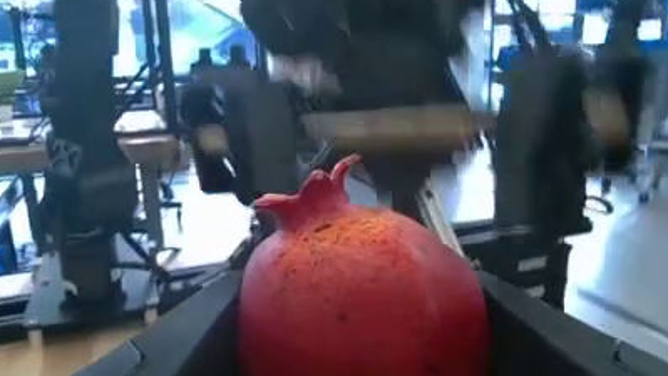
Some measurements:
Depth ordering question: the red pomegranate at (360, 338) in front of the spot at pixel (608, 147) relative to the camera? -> Yes
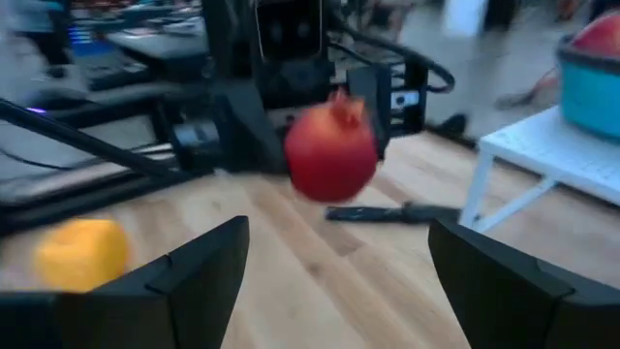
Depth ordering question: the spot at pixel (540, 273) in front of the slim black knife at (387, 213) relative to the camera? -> Yes
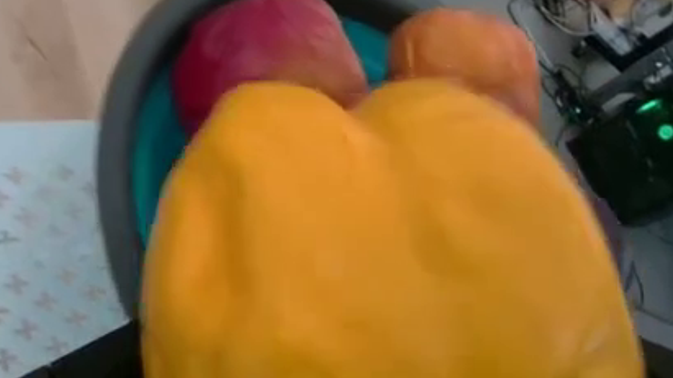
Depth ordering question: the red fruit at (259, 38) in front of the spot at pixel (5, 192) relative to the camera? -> Yes
